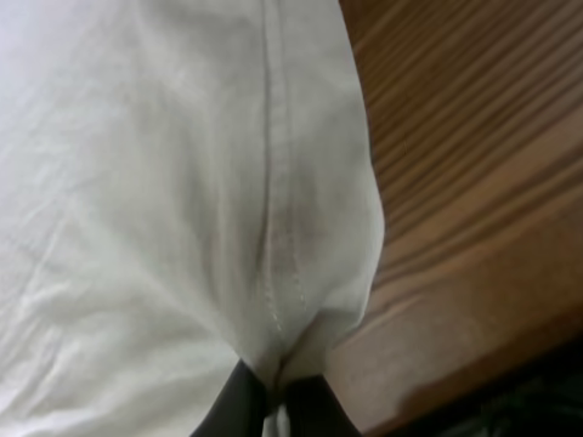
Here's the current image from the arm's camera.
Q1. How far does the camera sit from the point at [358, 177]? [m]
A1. 0.246 m

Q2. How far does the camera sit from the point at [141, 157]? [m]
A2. 0.258 m

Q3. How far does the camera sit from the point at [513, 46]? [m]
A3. 0.207 m

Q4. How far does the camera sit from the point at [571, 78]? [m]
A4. 0.206 m

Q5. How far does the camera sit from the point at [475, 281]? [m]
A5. 0.256 m

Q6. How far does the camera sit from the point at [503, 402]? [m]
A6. 0.251 m

